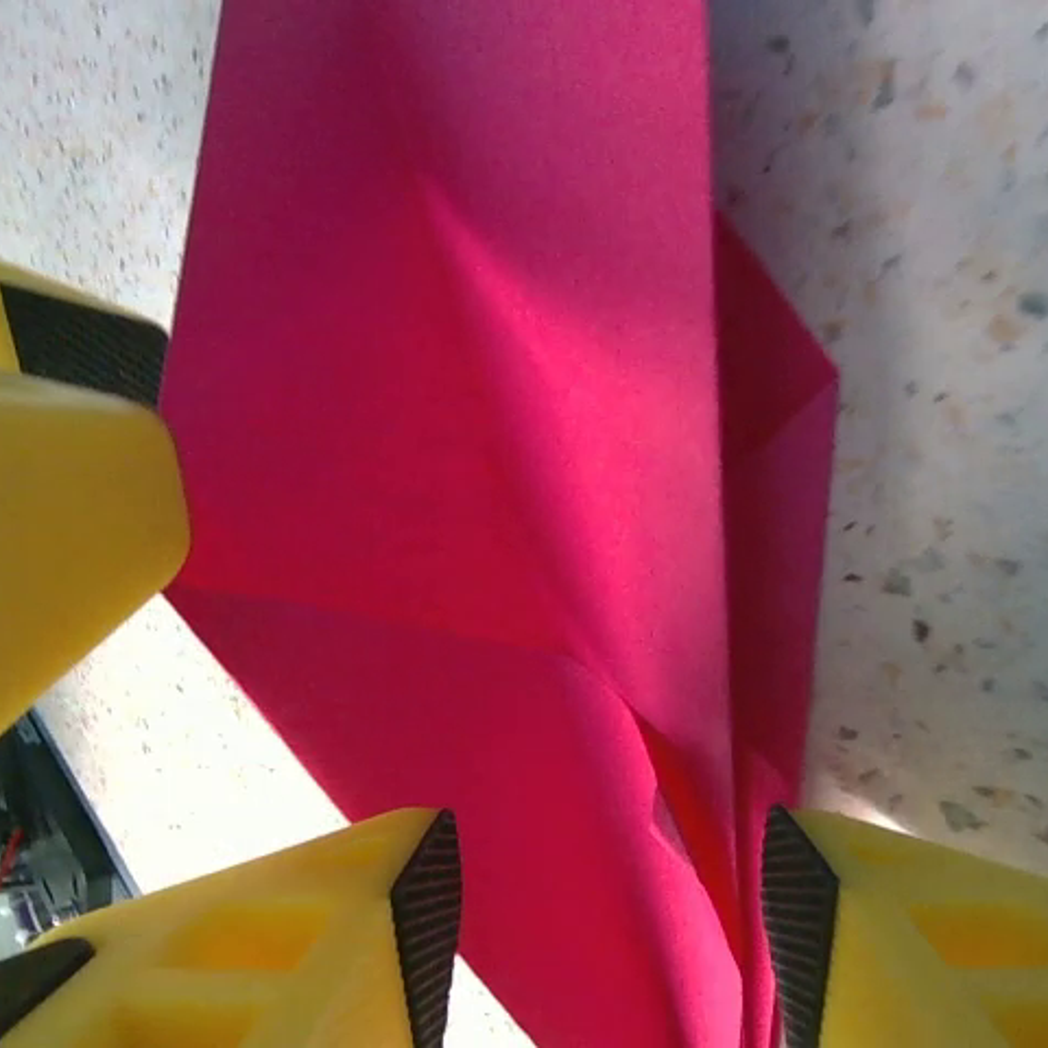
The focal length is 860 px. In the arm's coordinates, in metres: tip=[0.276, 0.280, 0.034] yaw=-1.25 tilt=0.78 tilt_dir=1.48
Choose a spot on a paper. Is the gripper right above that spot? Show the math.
Paper: at (409, 245)
Going straight down, the gripper lands at: (686, 805)
Gap right in the image ≈ -0.047 m
Gap up in the image ≈ 0.069 m
Image right, in the arm's axes = (cos(yaw), sin(yaw)) = (cos(-1.25), sin(-1.25)) = (0.315, -0.949)
Image up, in the arm's axes = (-sin(yaw), cos(yaw)) = (0.949, 0.315)
Move = gap right × image right + gap up × image up = -0.047 × (0.315, -0.949) + 0.069 × (0.949, 0.315) = (0.051, 0.066) m
New position = tip + move = (0.276, 0.280) + (0.051, 0.066) = (0.327, 0.346) m
Distance to move = √(0.051² + 0.066²) = 0.083 m
Lined up (within 0.02 m)? 0.083 ≥ 0.02, so no
